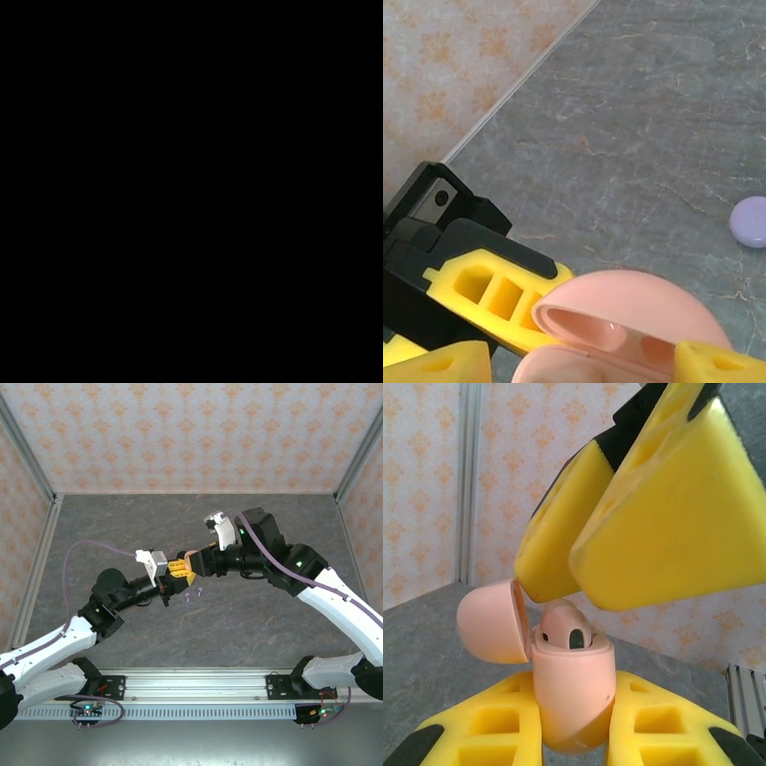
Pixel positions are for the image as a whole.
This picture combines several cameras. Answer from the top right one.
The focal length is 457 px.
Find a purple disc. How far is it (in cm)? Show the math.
Position in the image: (758, 222)
Edge pixels: (757, 196), (757, 248)
Size in pixels = 248 - 196 = 52 px
Physical size: about 4.9 cm
Depth = focal length * physical size / size in pixels = 457 * 4.9 / 52 = 43.1 cm
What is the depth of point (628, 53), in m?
0.620
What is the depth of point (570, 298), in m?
0.099
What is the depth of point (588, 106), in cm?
60.7
